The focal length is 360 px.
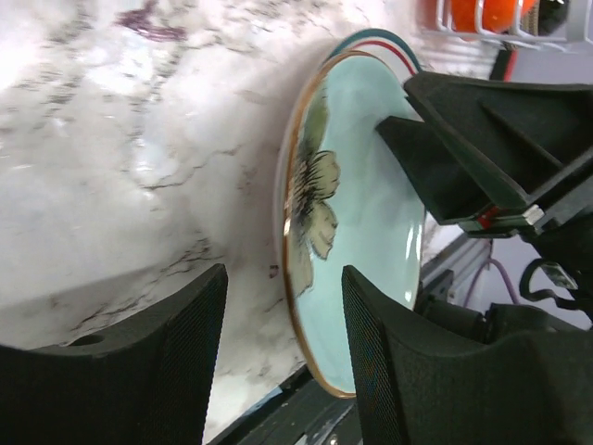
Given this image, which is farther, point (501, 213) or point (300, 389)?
point (300, 389)

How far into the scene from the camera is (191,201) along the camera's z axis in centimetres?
16.5

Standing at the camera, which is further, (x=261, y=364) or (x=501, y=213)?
(x=261, y=364)

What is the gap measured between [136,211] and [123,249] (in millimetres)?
16

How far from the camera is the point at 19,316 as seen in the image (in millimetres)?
121

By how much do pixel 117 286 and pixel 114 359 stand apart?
0.309 feet

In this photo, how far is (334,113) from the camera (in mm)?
208

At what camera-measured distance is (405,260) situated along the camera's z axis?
0.306 meters

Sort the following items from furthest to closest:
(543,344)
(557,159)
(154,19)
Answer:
(557,159)
(154,19)
(543,344)

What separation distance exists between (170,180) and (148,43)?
0.053 meters

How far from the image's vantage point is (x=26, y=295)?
0.122m

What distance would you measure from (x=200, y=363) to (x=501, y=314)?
1.135 ft

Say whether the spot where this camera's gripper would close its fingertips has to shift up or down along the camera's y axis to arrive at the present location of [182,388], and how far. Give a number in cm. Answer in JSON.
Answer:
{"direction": "down", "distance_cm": 2.4}

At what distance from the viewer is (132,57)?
5.26 inches

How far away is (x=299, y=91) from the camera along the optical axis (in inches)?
8.13

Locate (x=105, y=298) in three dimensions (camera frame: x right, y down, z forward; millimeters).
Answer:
(-77, 28, 142)

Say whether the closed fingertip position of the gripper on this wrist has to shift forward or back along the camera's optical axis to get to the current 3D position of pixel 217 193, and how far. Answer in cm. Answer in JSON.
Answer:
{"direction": "forward", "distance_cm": 2.6}

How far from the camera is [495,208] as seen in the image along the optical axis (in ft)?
0.687

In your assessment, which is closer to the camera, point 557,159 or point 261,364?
point 557,159

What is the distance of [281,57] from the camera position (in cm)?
19.1

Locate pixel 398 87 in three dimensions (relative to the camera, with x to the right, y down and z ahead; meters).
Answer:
(0.066, -0.092, 0.239)

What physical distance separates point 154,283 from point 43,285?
0.042m

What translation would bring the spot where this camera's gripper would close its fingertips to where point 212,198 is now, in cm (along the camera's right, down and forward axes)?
(-3.5, -3.2, 2.5)

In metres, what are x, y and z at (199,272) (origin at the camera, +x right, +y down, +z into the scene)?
(-0.048, 0.022, 0.176)

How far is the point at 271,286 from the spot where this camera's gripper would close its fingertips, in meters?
0.074

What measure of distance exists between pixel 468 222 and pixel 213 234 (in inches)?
6.14

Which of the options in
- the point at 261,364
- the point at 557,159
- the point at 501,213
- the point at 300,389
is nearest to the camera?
the point at 557,159
